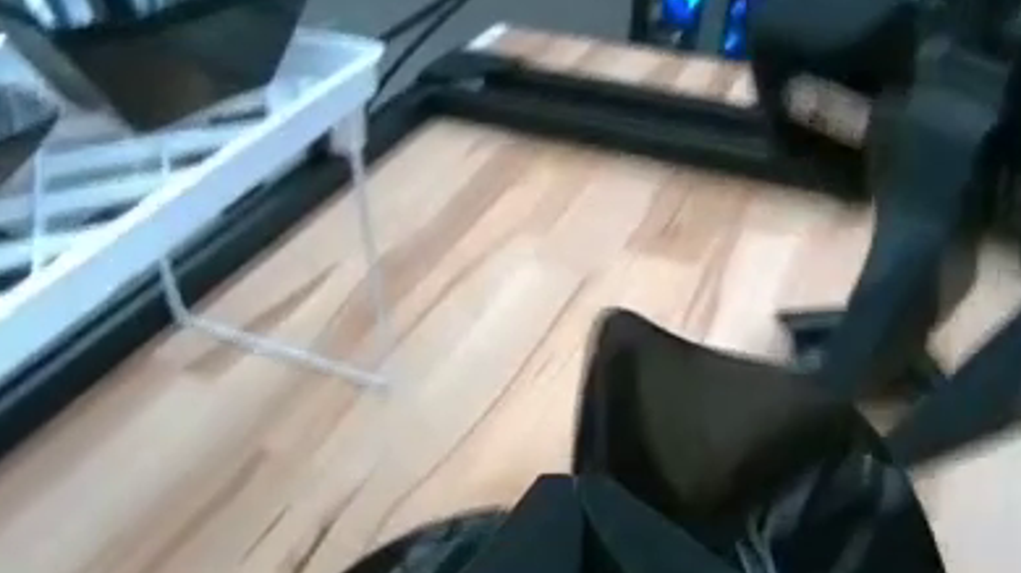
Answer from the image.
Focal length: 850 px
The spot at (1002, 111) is 19 cm above the table.
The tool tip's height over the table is 18 cm.
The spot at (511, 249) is 0 cm above the table.
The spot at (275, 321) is 0 cm above the table.
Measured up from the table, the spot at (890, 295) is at 15 cm.
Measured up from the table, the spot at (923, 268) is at 16 cm.
